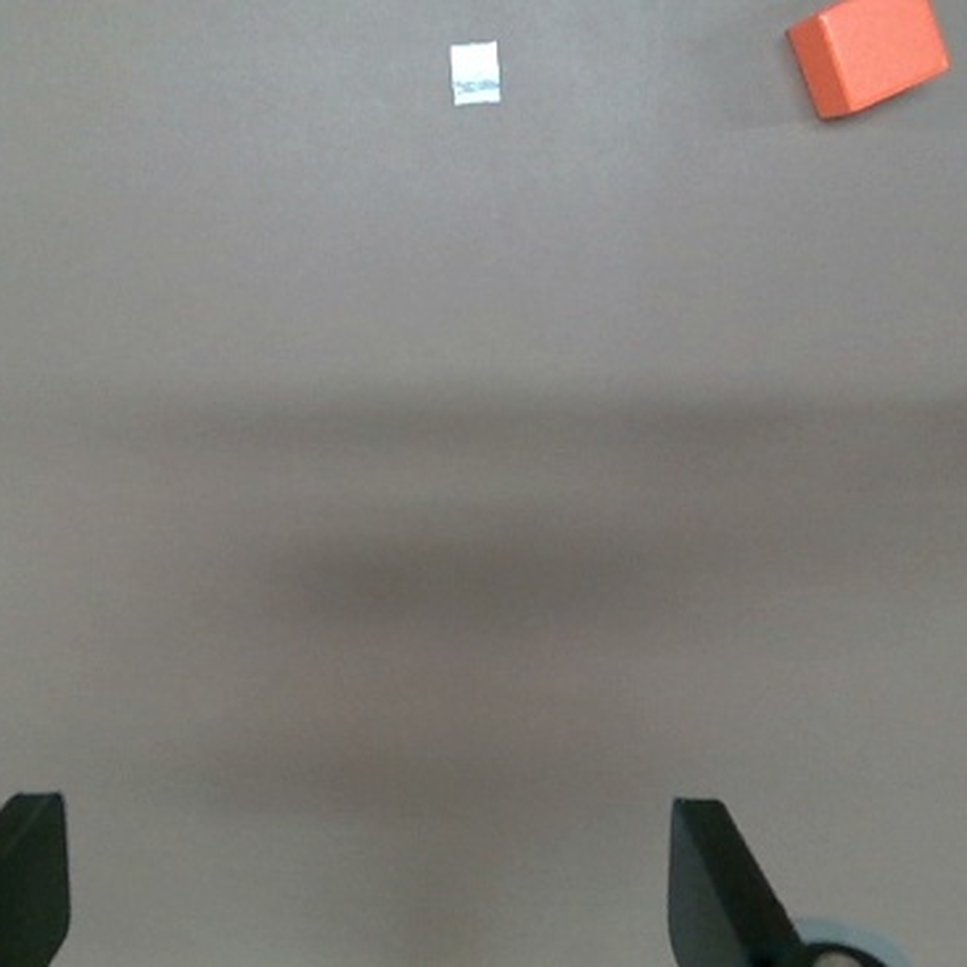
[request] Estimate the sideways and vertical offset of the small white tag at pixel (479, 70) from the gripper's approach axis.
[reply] Right 0.032 metres / up 0.218 metres
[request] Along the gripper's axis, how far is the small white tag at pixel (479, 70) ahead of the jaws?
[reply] 0.388 metres
